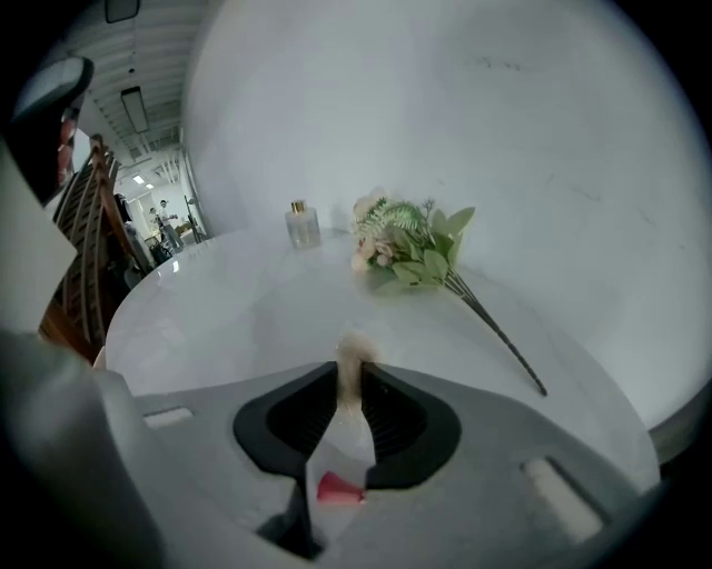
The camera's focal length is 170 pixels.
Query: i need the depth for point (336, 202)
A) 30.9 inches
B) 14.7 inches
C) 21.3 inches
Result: B
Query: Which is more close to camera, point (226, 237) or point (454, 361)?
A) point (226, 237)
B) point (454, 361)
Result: B
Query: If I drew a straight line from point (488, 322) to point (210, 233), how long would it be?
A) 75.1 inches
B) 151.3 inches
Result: B
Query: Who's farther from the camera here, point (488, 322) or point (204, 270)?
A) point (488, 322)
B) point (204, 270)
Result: B
